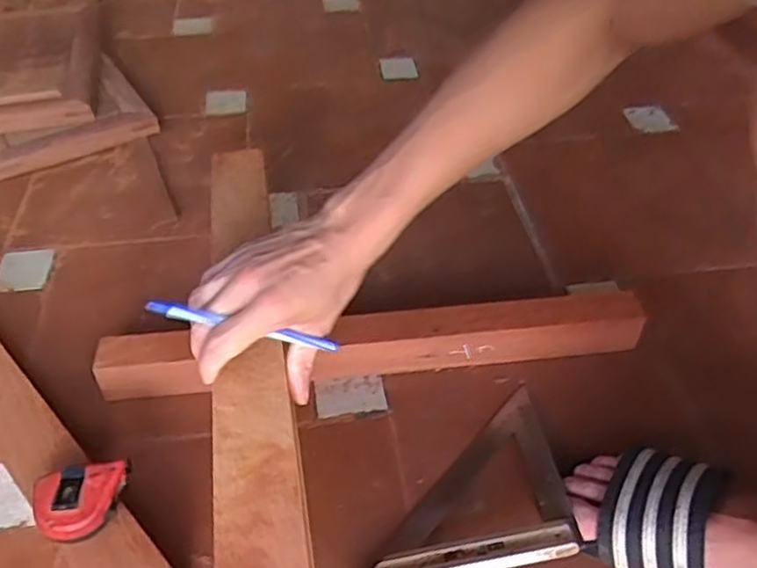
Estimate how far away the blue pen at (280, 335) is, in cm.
47.7
